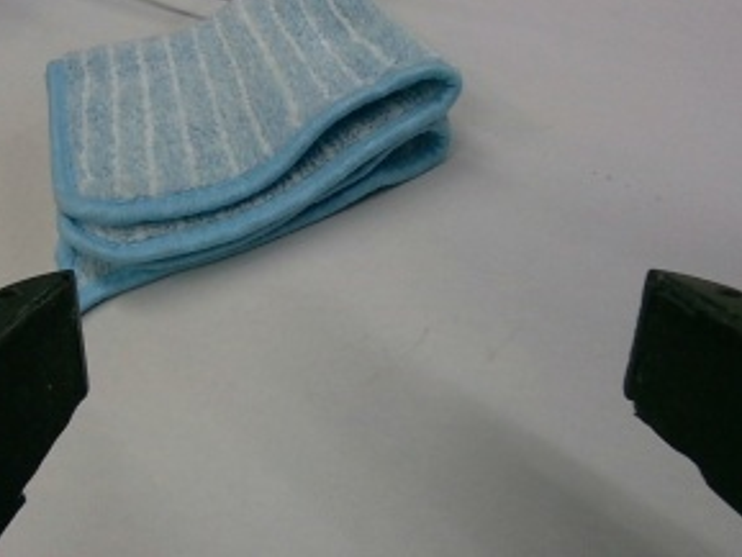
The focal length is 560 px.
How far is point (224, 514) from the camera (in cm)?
14.0
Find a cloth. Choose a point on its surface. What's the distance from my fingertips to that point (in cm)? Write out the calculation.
Where the fingertips would meet: pixel (346, 281), depth ≈ 11.2 cm
Cloth: pixel (255, 134), depth ≈ 19.5 cm
Ahead = object depth - fingertip depth = 19.5 - 11.2 = 8.3 cm
Right of the fingertips ≈ -2.5 cm
Down from the fingertips ≈ -4.6 cm
Total distance = √(ahead² + right² + down²) = √(8.3² + (-2.5)² + (-4.6)²) = 9.8 cm
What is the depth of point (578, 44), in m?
0.224
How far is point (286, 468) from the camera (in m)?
0.144
